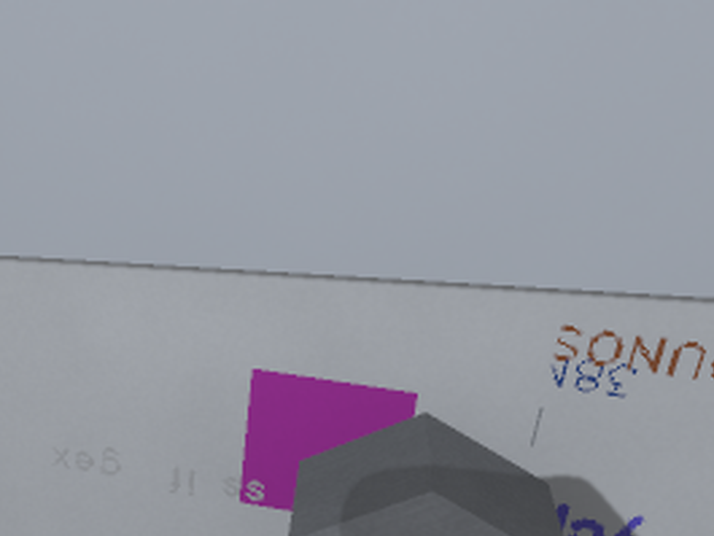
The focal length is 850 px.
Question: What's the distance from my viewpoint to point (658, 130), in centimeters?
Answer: Point (658, 130) sits about 9.8 cm away.

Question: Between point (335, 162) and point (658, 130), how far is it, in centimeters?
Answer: Straight line: 3.4 cm.

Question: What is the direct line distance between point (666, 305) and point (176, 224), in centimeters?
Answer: Just about 5.8 cm.

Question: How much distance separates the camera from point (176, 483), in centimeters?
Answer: Close to 12.0 cm.

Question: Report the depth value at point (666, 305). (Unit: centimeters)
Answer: Maybe 10.8 cm.

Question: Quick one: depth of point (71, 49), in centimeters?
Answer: That's 9.6 cm.

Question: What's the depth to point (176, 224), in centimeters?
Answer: Close to 10.3 cm.

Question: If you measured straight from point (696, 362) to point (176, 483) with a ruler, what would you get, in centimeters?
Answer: The distance is about 6.8 cm.

